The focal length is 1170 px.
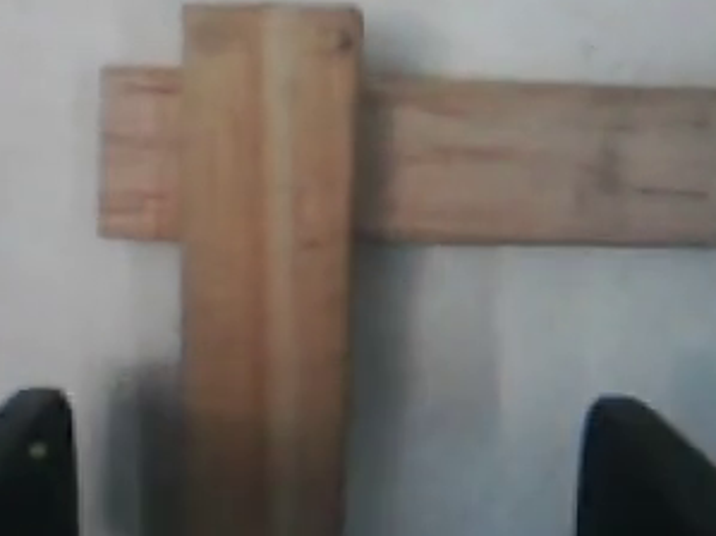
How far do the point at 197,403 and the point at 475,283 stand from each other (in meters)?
0.042

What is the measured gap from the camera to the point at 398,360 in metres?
0.146

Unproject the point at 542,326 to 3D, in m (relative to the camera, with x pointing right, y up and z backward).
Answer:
(0.023, -0.007, -0.150)

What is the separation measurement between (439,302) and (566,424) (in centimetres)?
2.3

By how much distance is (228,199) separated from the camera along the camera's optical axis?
115mm

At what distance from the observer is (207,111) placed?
114mm

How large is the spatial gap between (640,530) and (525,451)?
50 mm

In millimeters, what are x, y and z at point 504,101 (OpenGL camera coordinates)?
(16, 18, -125)

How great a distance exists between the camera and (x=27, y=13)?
13.0cm

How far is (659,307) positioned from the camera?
15.3 cm

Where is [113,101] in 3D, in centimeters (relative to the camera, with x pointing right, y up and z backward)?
(-2.6, 1.8, -12.4)

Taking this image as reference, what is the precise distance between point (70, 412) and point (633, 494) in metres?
0.053

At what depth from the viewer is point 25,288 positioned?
0.449ft

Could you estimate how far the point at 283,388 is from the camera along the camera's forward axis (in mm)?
118

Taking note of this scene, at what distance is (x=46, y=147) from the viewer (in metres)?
0.134

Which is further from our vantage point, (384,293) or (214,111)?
(384,293)

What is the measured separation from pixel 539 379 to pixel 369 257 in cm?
2.8

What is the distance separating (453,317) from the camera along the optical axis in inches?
5.80

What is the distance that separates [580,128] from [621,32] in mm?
25

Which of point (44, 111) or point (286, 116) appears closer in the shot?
point (286, 116)

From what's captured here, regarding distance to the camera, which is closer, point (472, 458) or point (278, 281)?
point (278, 281)
